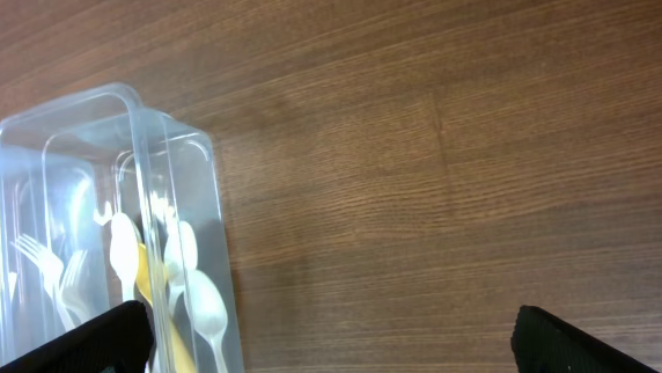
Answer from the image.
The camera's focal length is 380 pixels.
How far apart are point [348, 53] and point [61, 243] in real space, point to point, in mm?
About 335 mm

Depth to point [61, 243], please. (in mm)
About 372 mm

Checking: how far is point [79, 286] from point [369, 133], in mm?
About 316 mm

Determine the distance from point [1, 1] to point [214, 176]. (in mm)
About 344 mm

